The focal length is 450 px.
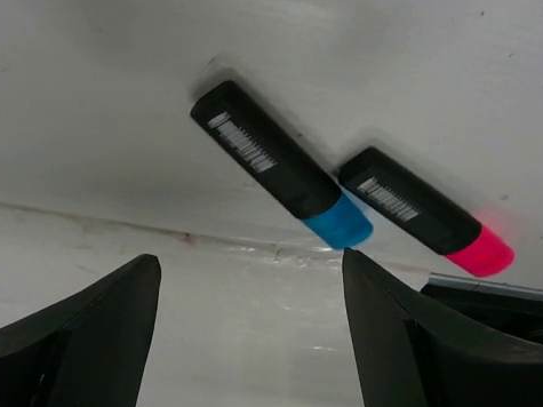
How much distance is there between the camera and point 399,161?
204mm

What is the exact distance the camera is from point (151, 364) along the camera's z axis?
437 mm

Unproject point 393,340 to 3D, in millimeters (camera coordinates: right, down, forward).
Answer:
(25, 28, 92)

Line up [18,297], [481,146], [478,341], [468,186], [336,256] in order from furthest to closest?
[18,297]
[336,256]
[468,186]
[481,146]
[478,341]

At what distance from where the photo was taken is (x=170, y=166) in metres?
0.216

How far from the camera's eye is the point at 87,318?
91mm

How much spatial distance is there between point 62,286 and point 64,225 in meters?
0.079

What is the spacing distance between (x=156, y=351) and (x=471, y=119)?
1.103 ft

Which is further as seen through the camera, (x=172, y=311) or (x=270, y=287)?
(x=172, y=311)

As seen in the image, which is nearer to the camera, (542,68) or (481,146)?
(542,68)

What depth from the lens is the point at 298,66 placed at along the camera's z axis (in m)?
0.168

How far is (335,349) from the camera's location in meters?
0.374

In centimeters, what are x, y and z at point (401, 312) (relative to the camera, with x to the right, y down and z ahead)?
(2.6, 2.2, 9.2)

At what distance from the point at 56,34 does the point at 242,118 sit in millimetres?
75

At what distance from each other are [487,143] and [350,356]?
250mm

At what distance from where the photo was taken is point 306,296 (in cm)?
30.6

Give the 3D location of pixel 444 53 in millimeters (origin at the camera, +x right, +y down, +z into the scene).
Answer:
(61, -53, 160)

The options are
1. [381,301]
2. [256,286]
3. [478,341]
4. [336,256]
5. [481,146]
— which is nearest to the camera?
[478,341]

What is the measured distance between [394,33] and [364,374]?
4.38 inches

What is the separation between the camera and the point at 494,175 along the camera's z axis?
0.206 metres

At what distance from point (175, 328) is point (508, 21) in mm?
310

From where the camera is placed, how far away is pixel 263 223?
0.815 ft

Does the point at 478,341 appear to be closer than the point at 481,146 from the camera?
Yes
